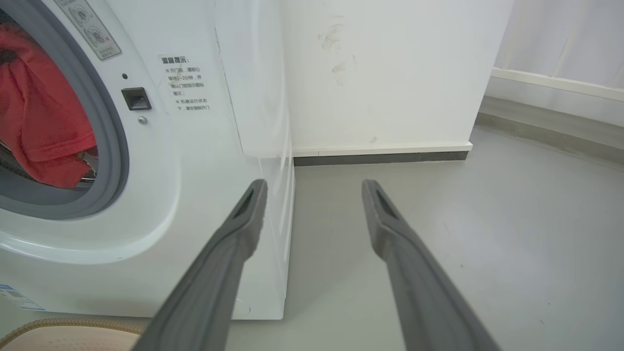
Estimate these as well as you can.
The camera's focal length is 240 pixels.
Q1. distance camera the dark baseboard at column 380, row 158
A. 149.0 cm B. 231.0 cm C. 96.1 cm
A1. C

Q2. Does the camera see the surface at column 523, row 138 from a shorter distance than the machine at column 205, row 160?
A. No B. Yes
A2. A

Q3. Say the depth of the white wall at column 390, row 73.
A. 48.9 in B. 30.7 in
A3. B

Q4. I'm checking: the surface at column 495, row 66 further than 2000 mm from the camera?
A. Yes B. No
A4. B

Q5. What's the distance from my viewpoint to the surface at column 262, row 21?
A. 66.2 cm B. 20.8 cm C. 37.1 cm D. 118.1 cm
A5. C

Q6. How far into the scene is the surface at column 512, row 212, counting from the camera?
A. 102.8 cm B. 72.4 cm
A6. B

